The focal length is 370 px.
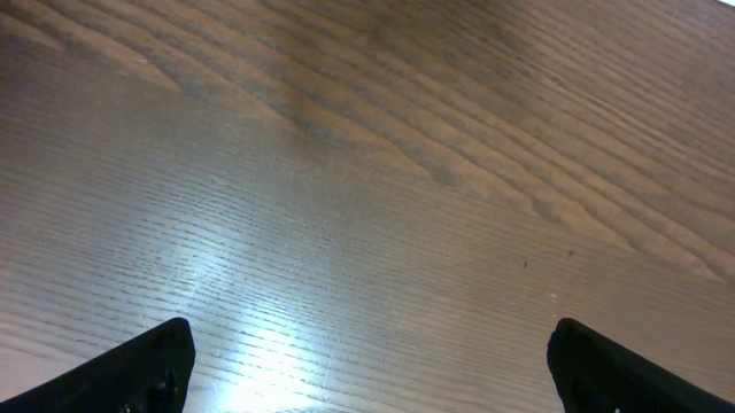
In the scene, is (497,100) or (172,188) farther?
(497,100)

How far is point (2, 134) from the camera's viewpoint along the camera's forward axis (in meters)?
0.202

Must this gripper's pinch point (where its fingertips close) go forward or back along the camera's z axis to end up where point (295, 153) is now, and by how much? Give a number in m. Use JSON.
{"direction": "forward", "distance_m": 0.137}

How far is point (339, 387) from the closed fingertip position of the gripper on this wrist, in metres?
0.201

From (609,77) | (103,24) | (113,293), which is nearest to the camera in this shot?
(103,24)

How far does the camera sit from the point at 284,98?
8.83 inches

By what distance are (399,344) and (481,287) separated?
7.4 cm

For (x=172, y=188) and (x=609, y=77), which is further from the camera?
(x=609, y=77)

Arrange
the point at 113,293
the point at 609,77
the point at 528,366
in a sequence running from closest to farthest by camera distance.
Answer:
the point at 113,293 → the point at 609,77 → the point at 528,366

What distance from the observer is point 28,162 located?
0.206m

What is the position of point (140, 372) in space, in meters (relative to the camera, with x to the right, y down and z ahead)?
(-0.047, 0.034, 0.075)

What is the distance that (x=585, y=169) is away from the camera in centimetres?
27.1

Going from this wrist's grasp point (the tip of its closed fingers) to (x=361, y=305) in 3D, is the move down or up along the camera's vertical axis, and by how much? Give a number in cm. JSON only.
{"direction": "down", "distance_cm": 3.5}

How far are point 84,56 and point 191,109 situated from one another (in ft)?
0.195

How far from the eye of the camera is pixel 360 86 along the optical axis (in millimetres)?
231

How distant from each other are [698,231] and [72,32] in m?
0.454

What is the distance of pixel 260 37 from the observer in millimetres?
215

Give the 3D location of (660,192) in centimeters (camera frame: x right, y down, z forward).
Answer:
(22.5, -1.2, 28.7)

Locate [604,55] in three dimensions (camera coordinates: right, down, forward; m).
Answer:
(0.162, -0.105, 0.256)

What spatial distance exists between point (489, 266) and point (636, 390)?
0.212m

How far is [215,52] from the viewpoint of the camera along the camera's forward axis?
0.698ft

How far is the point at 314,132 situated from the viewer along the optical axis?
0.231 m

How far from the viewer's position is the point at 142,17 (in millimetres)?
203

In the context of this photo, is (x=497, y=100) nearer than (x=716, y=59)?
Yes

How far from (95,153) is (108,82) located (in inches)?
1.61

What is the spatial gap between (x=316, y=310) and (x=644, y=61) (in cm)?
29.0

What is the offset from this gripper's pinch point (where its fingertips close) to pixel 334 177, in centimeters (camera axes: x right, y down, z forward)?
(-2.2, -5.3, 14.4)
